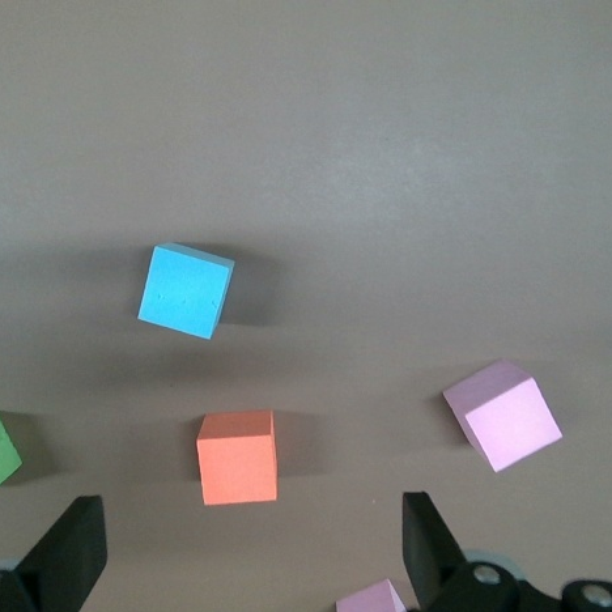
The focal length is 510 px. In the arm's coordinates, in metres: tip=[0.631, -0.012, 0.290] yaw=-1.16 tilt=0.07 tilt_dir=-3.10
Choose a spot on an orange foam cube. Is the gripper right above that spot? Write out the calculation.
Orange foam cube: at (236, 455)
Spot straight below the gripper: (280, 322)
Error right in the picture ≈ -0.037 m
Error up in the picture ≈ -0.100 m
Picture right, in the arm's axes = (cos(yaw), sin(yaw)) = (cos(-1.16), sin(-1.16)) = (0.399, -0.917)
Picture up, in the arm's axes = (-sin(yaw), cos(yaw)) = (0.917, 0.399)
Move = error right × picture right + error up × picture up = -0.037 × (0.399, -0.917) + (-0.100) × (0.917, 0.399) = (-0.106, -0.006) m
Target = tip + move = (0.631, -0.012) + (-0.106, -0.006) = (0.525, -0.018) m
Length of the move = √((-0.106)² + (-0.006)²) = 0.106 m
Lined up (within 0.02 m)? 0.106 ≥ 0.02, so no
